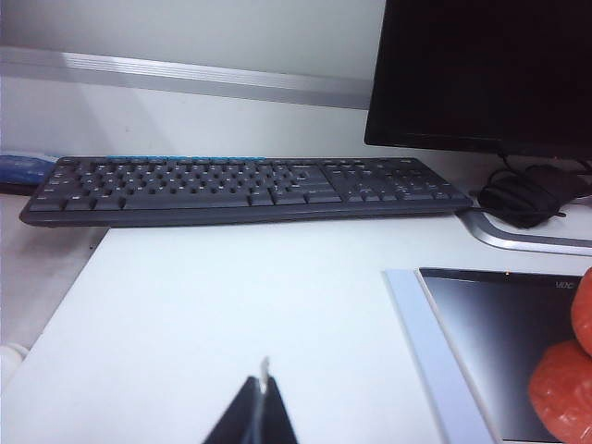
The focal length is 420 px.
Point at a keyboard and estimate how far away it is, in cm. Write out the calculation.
Pixel: (241, 185)
Edges: (35, 191), (458, 191)
Span in pixels = 458 - 35 = 423 px
Physical span ≈ 42.9 cm
Distance = focal length × physical span / span in pixels = 420 × 42.9 / 423 = 42.6 cm
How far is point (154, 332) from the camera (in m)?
0.276
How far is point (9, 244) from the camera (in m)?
0.425
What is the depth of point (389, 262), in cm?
37.7
